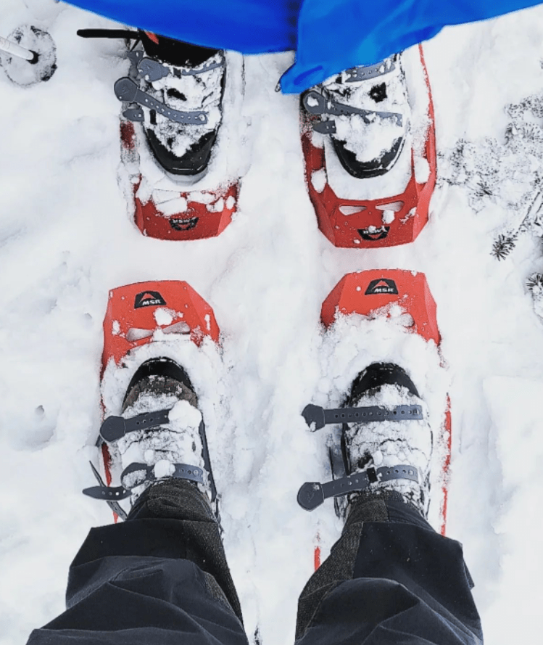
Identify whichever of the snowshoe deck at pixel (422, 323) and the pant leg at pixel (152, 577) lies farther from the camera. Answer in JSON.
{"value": "snowshoe deck"}
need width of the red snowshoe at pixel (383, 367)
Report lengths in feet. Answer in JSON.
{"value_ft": 0.8}
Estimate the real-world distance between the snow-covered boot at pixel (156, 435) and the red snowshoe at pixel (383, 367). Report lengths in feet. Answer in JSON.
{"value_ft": 1.2}
